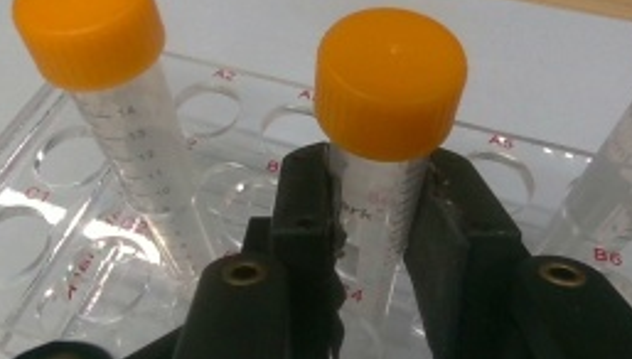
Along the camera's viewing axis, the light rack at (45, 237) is 19 cm out.
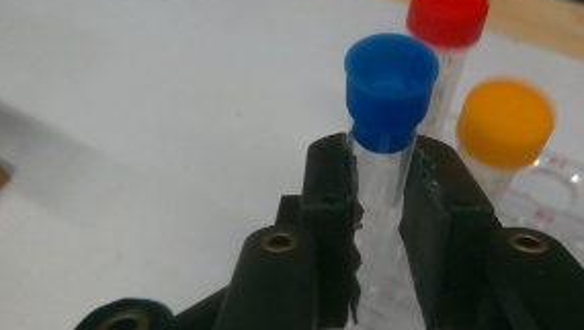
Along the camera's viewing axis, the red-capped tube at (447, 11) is 11 cm out.
